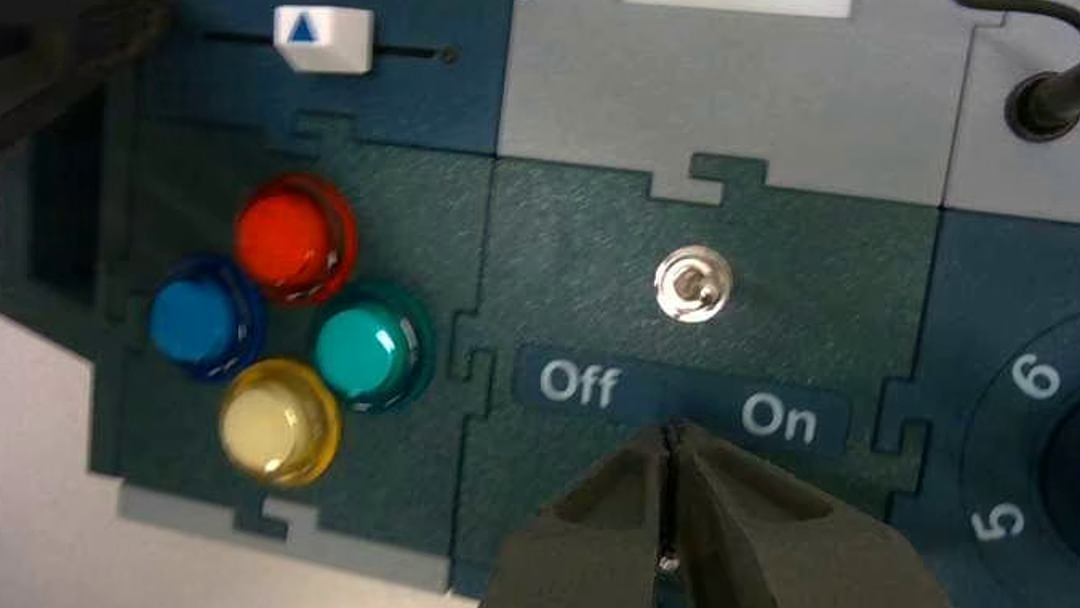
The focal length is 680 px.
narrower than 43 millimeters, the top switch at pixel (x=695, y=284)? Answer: yes
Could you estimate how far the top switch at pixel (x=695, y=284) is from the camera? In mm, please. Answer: I'd estimate 153 millimeters.
